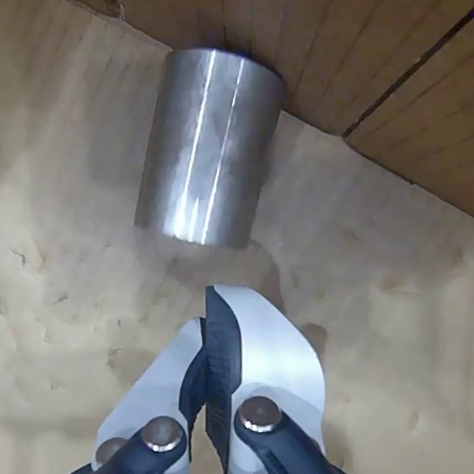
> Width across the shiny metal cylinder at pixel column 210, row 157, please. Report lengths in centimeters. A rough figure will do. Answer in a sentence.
The estimated width of the shiny metal cylinder at pixel column 210, row 157 is 4 cm.
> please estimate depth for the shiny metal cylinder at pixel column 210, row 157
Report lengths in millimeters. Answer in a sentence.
The distance between the lens and the shiny metal cylinder at pixel column 210, row 157 is 118 mm.
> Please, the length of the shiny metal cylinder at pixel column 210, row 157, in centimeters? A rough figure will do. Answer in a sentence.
At full length, the shiny metal cylinder at pixel column 210, row 157 measures close to 5 cm.
